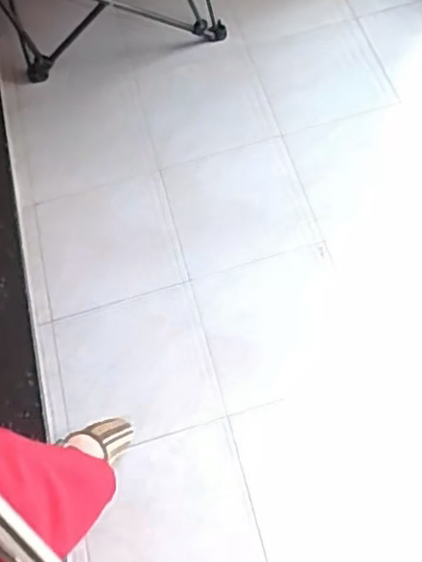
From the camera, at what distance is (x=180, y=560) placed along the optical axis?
114.5cm

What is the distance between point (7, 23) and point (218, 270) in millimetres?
769

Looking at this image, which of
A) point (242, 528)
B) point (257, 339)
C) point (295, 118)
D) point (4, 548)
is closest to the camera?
point (4, 548)

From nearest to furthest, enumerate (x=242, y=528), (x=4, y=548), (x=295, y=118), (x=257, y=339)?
(x=4, y=548) < (x=242, y=528) < (x=257, y=339) < (x=295, y=118)

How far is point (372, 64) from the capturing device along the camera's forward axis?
1.554 meters

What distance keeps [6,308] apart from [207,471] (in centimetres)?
53.1

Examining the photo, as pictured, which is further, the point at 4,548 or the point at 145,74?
the point at 145,74

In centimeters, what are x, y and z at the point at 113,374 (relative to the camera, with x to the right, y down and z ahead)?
(-19.3, 18.6, 130.3)

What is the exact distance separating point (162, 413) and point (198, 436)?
0.286 ft

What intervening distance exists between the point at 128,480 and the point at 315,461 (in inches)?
13.65

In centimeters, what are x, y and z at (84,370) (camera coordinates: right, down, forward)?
(-25.1, 17.9, 131.0)

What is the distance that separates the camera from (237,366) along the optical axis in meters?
1.294

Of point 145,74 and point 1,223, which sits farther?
point 145,74

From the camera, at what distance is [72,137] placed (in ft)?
5.184

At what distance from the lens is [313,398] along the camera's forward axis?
1267mm

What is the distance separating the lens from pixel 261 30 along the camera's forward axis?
1699 mm

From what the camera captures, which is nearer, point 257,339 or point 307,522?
point 307,522

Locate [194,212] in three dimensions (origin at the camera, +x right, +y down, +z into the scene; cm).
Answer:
(-3.7, -15.5, 143.9)

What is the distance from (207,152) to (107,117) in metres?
0.281

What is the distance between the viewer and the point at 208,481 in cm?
119.1

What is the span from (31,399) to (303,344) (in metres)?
0.547

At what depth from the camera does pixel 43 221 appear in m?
1.492

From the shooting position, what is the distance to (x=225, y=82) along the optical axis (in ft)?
5.256
